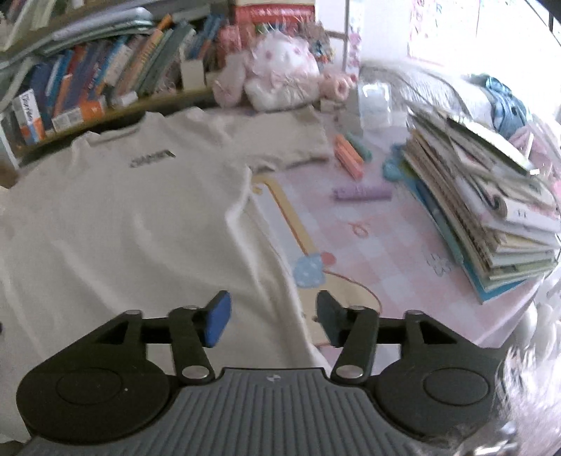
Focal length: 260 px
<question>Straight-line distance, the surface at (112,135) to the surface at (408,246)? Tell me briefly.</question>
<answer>It's about 55.6 cm.</answer>
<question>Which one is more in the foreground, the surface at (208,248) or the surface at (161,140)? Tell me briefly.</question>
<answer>Closer: the surface at (208,248)</answer>
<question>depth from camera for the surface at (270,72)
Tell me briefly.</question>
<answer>44.5 cm.</answer>
